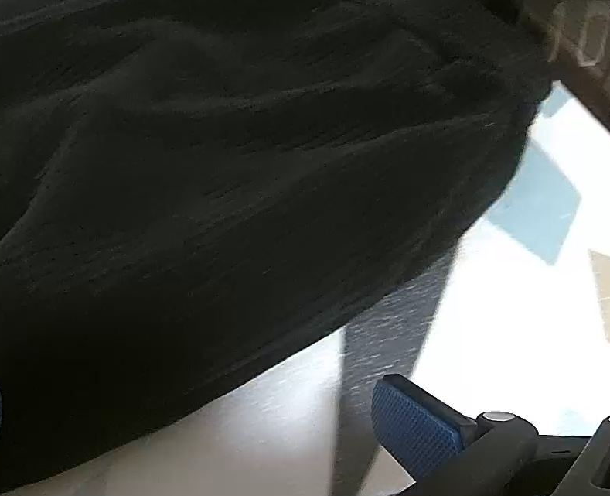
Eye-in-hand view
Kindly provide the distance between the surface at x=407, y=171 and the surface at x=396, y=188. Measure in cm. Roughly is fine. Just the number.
1
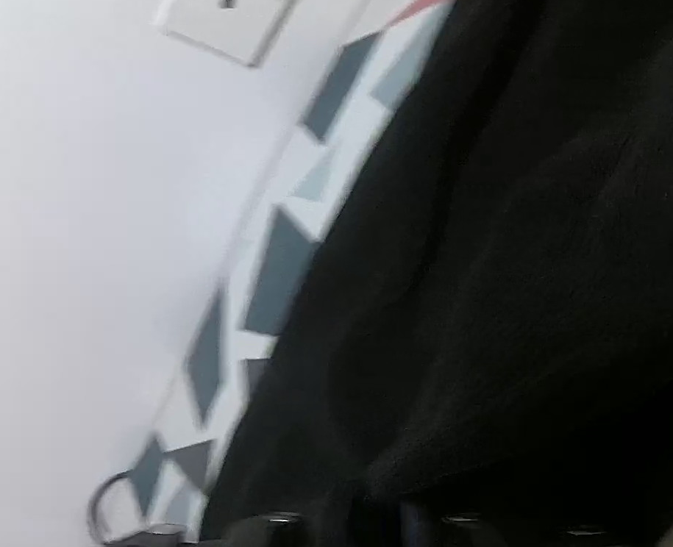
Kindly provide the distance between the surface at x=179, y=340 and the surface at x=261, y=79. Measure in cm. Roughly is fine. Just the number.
31
